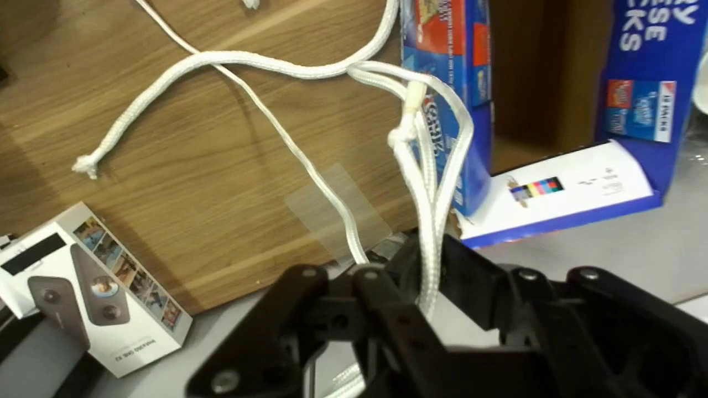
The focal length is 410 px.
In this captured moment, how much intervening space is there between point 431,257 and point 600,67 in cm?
32.1

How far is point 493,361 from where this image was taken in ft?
0.30

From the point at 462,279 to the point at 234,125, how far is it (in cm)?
42.3

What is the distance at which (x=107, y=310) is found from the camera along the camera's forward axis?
0.54 meters

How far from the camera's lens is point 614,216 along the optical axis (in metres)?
0.32

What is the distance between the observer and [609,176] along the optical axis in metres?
0.34

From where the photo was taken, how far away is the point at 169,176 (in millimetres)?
526

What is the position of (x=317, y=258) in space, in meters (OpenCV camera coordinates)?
(-0.057, 0.085, 0.595)

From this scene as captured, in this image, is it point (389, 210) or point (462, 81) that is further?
point (389, 210)

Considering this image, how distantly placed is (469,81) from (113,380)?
2.083 feet

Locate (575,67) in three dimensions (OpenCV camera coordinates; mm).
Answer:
(226, -138, 417)

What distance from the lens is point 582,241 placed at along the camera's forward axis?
1.568ft

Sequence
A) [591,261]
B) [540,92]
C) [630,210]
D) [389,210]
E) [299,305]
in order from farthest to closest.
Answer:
[389,210] > [540,92] > [591,261] > [630,210] > [299,305]

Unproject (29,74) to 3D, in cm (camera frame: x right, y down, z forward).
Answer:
(-37.1, -14.5, 46.1)

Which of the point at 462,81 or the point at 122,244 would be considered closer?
the point at 462,81

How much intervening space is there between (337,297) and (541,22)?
1.562 ft

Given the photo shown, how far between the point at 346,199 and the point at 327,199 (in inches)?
1.01

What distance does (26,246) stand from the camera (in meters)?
0.49

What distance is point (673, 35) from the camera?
0.29m

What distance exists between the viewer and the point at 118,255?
550 millimetres

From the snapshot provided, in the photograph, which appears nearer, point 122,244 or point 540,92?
point 540,92

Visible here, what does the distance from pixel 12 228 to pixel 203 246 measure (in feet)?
0.81

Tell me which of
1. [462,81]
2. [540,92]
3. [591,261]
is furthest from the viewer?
[540,92]
